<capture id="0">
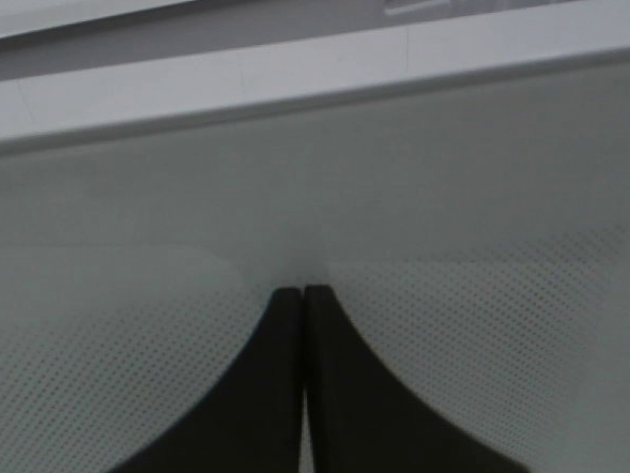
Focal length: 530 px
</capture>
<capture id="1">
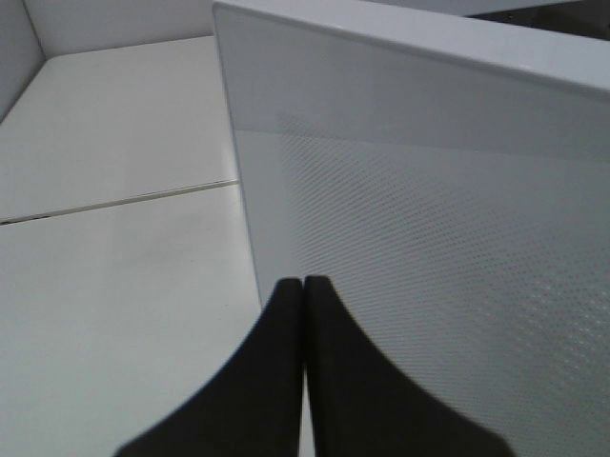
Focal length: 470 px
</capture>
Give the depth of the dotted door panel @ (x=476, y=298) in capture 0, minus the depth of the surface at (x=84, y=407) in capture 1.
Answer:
-21.5 cm
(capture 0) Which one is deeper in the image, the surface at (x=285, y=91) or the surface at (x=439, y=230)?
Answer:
the surface at (x=439, y=230)
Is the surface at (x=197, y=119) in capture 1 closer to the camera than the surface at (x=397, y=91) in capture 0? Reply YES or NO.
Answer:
NO
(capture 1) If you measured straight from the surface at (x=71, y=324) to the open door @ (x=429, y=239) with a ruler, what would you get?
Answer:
35.0 cm
